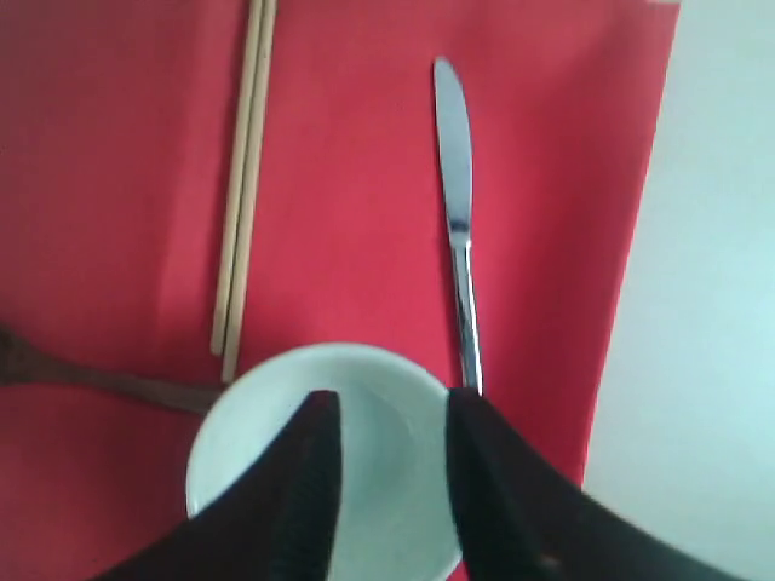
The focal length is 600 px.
Quick check: fingertips to the red cloth at (119, 91), along the approach axis, how far in m?
0.223m
Tell me how to nudge the arm so it's aiming right at the red cloth at (119, 91). [m]
0.136m to the left and 0.050m up
